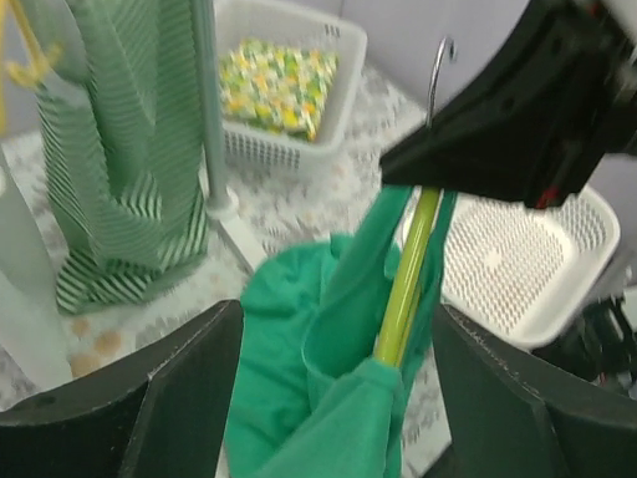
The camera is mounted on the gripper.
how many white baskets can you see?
there are two white baskets.
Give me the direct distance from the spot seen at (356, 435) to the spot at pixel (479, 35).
~803 mm.
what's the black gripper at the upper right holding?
it's holding a yellow-green hanger with a thin metal hook.
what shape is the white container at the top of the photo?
rectangular with rounded corners
